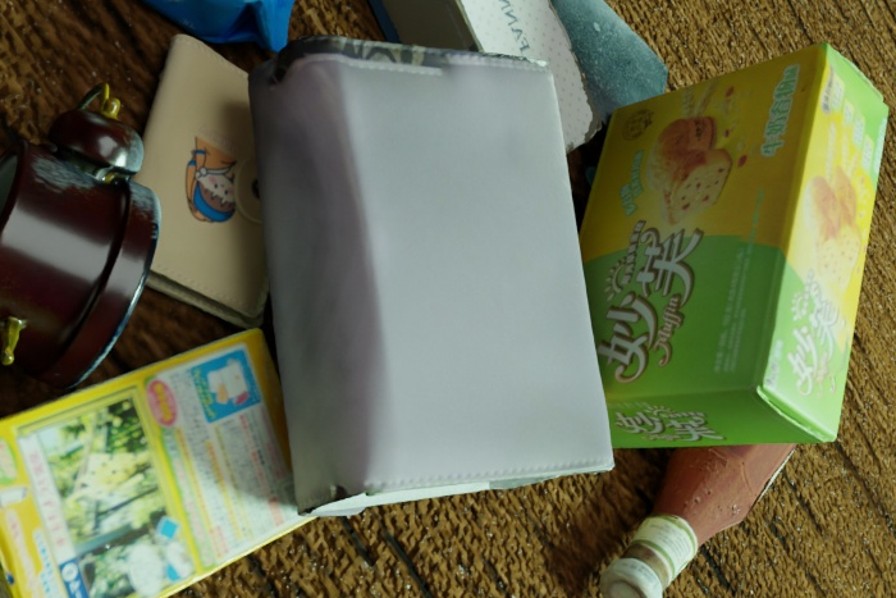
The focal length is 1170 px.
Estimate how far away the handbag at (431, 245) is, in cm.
52.6
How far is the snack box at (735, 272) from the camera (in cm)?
65.9
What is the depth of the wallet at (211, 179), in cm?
53.0
